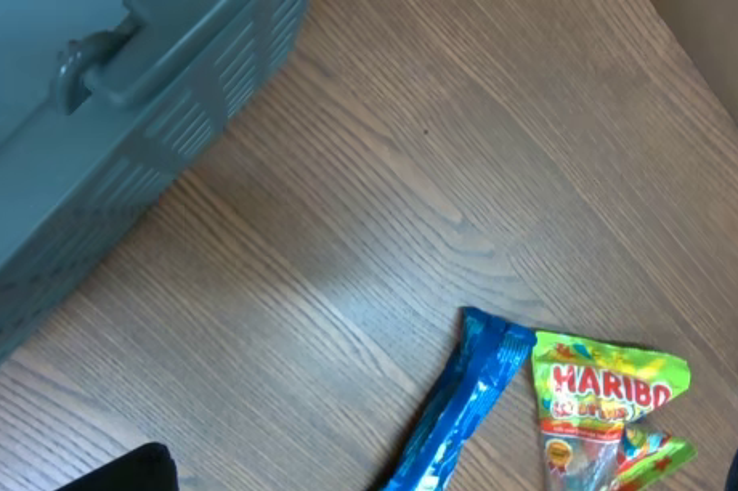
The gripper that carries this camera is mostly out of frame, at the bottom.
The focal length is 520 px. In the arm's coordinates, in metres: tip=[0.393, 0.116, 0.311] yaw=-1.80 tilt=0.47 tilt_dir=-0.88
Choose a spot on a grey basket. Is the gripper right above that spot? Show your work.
Grey basket: pixel (47, 177)
Going straight down, the gripper lands at: (319, 300)
Offset right in the picture ≈ -0.098 m
Offset up in the picture ≈ 0.062 m
Picture right, in the arm's axes = (cos(yaw), sin(yaw)) = (cos(-1.80), sin(-1.80)) = (-0.227, -0.974)
Picture up, in the arm's axes = (-sin(yaw), cos(yaw)) = (0.974, -0.227)
Move = offset right · picture right + offset up · picture up = -0.098 · (-0.227, -0.974) + 0.062 · (0.974, -0.227) = (0.083, 0.081) m
New position = tip + move = (0.393, 0.116) + (0.083, 0.081) = (0.476, 0.197) m
Distance to move = √(0.083² + 0.081²) = 0.116 m
Lined up (within 0.02 m)? 0.116 ≥ 0.02, so no
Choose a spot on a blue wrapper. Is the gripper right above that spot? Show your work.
Blue wrapper: pixel (496, 344)
Going straight down, the gripper lands at: (319, 300)
Offset right in the picture ≈ 0.132 m
Offset up in the picture ≈ -0.034 m
Picture right, in the arm's axes = (cos(yaw), sin(yaw)) = (cos(-1.80), sin(-1.80)) = (-0.227, -0.974)
Picture up, in the arm's axes = (-sin(yaw), cos(yaw)) = (0.974, -0.227)
Move = offset right · picture right + offset up · picture up = 0.132 · (-0.227, -0.974) + (-0.034) · (0.974, -0.227) = (-0.063, -0.121) m
New position = tip + move = (0.393, 0.116) + (-0.063, -0.121) = (0.330, -0.005) m
Distance to move = √((-0.063)² + (-0.121)²) = 0.136 m
Lined up (within 0.02 m)? 0.136 ≥ 0.02, so no
